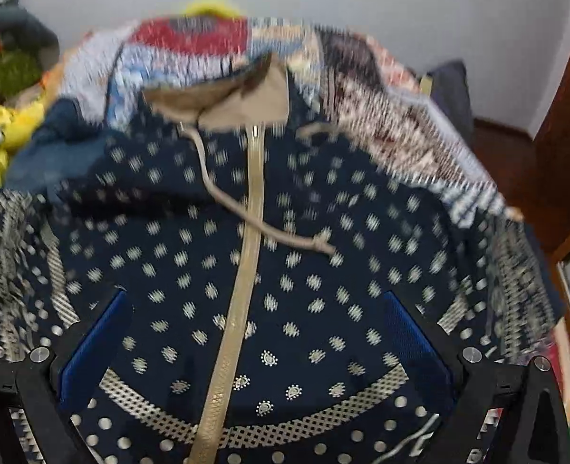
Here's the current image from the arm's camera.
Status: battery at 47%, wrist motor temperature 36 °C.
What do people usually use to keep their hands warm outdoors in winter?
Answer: Gloves or mittens
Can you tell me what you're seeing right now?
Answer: A dark navy patterned jacket with a beige zipper is spread out over a colorful patchwork cover, with my gripper's jaws at the bottom of the view.
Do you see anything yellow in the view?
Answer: Yes, there are yellow things at the left edge and at the top.
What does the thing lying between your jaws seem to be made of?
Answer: Fabric
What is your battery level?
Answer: 47%
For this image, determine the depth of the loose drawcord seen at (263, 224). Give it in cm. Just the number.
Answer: 24.0
